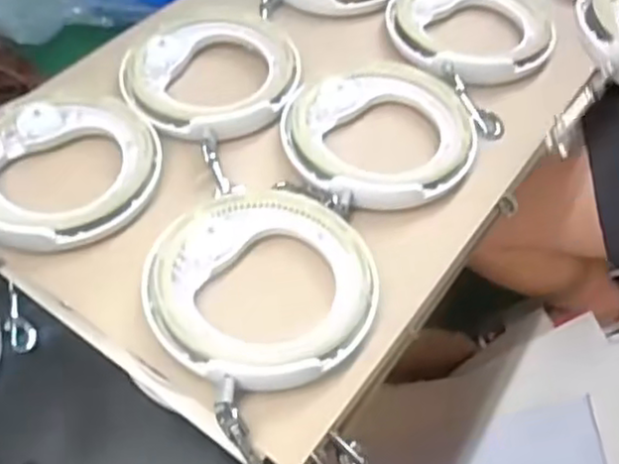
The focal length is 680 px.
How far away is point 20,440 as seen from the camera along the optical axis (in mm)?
402

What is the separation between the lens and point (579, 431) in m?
0.82

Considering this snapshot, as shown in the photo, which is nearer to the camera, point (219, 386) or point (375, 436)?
point (219, 386)

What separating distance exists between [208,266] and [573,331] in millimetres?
616

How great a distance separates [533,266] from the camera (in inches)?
33.38

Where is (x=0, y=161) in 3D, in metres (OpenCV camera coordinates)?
(-0.211, -0.048, 0.456)

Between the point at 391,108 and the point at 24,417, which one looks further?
the point at 391,108

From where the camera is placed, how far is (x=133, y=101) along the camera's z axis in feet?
1.62

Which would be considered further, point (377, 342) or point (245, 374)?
point (377, 342)

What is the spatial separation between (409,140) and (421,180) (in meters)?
0.06

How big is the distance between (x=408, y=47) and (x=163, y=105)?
7.76 inches

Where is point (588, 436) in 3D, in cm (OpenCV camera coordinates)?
(32.7, 24.0, 81.3)

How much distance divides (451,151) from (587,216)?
0.36 m

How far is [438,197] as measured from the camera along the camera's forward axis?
1.507 feet

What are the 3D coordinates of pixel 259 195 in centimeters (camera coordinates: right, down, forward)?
(-3.2, -2.3, 42.6)

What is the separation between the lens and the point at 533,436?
0.85 metres

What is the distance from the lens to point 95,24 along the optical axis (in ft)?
2.24

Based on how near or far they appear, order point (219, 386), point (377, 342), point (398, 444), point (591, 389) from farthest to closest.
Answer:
point (398, 444) > point (591, 389) > point (377, 342) > point (219, 386)

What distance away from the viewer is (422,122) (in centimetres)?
49.4

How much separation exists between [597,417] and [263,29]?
602mm

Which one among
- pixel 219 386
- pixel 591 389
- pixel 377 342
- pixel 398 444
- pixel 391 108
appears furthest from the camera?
pixel 398 444

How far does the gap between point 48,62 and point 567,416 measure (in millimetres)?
710

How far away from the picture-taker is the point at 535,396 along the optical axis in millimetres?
871
